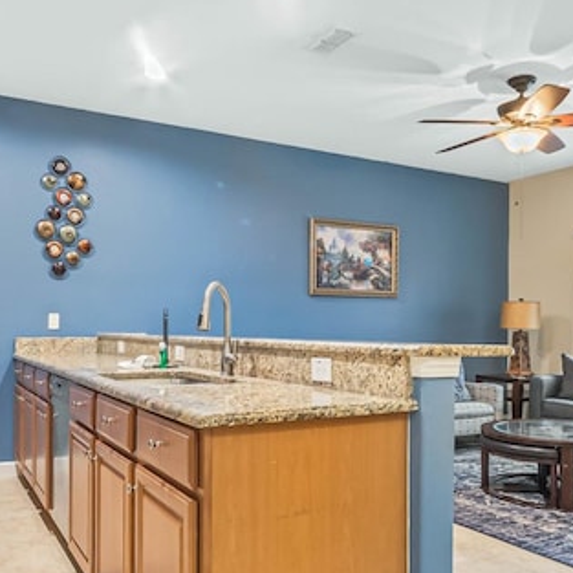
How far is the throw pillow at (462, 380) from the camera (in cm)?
594.9
